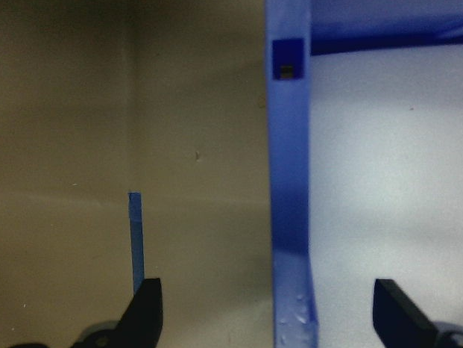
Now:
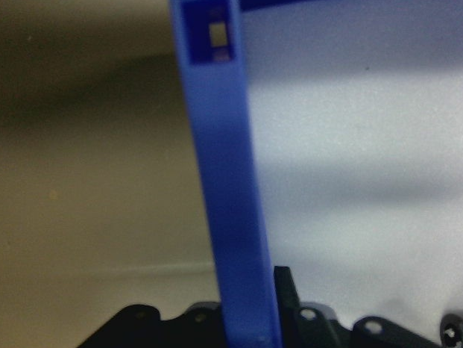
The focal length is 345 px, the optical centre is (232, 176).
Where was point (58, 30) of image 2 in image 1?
out of view
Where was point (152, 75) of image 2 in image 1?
out of view
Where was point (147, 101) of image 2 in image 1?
out of view
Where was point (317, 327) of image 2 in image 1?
on the gripper
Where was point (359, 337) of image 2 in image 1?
on the gripper
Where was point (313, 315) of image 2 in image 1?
on the gripper
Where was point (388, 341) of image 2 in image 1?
on the gripper
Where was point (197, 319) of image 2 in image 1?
on the gripper
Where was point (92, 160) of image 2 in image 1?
out of view
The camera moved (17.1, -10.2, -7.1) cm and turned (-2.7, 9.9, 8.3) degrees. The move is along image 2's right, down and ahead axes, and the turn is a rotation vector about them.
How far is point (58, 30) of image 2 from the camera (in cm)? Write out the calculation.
In image 1: out of view, so can't triangulate
Depth by eye ≈ 18.6 cm
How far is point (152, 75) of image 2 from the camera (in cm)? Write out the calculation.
In image 1: out of view, so can't triangulate
Depth by eye ≈ 19.0 cm
